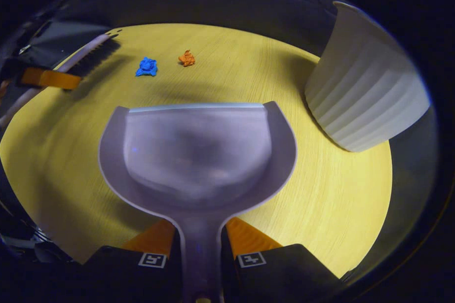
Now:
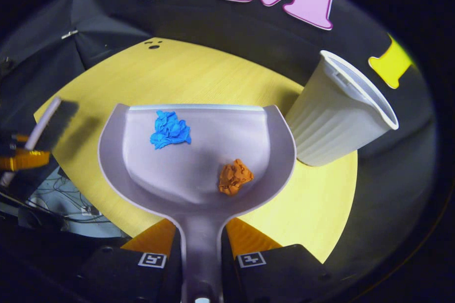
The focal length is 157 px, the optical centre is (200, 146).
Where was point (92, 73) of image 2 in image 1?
hidden
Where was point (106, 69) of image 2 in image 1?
hidden
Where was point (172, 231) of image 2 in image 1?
on the gripper
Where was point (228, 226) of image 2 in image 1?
on the gripper
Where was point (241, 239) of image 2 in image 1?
on the gripper
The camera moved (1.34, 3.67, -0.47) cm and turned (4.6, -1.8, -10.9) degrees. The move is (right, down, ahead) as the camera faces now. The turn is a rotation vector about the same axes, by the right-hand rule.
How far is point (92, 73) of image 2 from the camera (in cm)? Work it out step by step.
In image 1: hidden, so can't triangulate
Estimated depth ≈ 40.1 cm
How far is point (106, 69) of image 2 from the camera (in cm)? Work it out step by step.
In image 1: hidden, so can't triangulate
Estimated depth ≈ 41.6 cm
